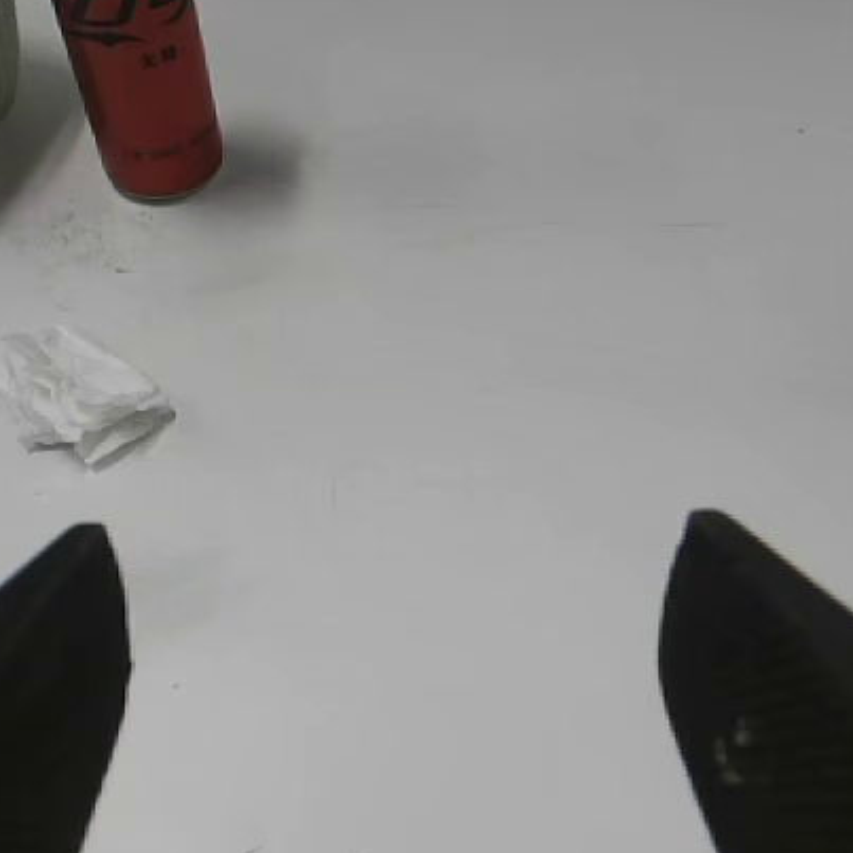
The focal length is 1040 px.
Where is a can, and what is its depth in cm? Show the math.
Pixel: (134, 45)
Edges: (72, 65), (201, 40)
Size in the image = sqrt((201 - 72)**2 + (65 - 40)**2) = 131 px
Physical size ~ 5.1 cm
Depth = focal length * physical size / size in the image = 1040 * 5.1 / 131 = 40.5 cm
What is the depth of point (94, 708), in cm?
10.9
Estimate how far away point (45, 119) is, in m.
0.495
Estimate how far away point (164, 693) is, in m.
0.320
